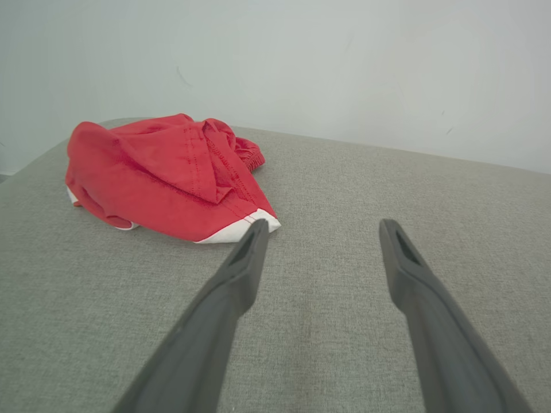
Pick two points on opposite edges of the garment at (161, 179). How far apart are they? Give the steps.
Actual size ≈ 14.9 cm
Edge pixels: (67, 184), (252, 175)
Size in pixels = √((252 − 67)² + (184 − 175)²) = 185 px
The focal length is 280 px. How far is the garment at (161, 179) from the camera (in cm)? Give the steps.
Distance = focal length × actual size ÷ size in pixels = 280 × 14.9 ÷ 185 = 22.6 cm
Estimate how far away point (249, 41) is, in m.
0.499
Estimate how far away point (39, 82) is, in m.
0.526
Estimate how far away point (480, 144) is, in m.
0.629
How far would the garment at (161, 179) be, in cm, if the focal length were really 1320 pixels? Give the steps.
Distance = focal length × actual size ÷ size in pixels = 1320 × 14.9 ÷ 185 = 106.3 cm
